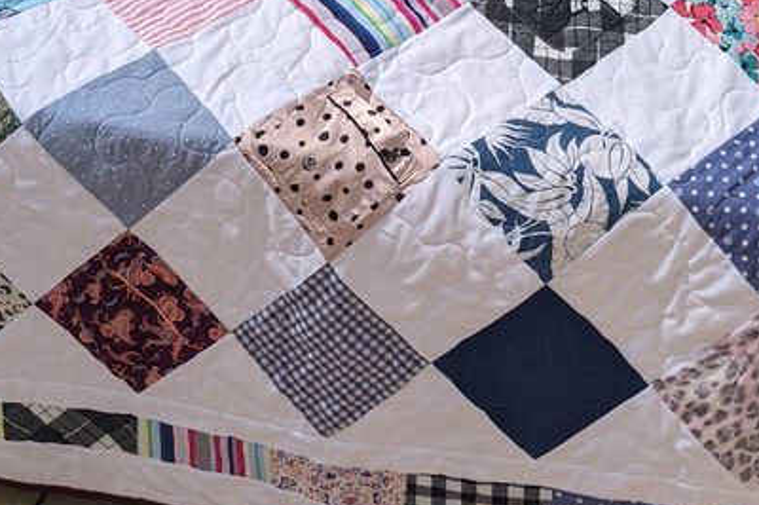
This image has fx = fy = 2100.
[request] Compared to 0.2 feet, is the grey square at <131, 135> wider? Answer yes or no.
[reply] Yes.
[request] Give the depth of the red floral square at <133, 312> relative to the camera. A rough figure will do.
[reply] 7 feet.
[request] What depth would a depth sensor at the camera report for the grey square at <131, 135>? A rough figure will do.
[reply] 6 feet.
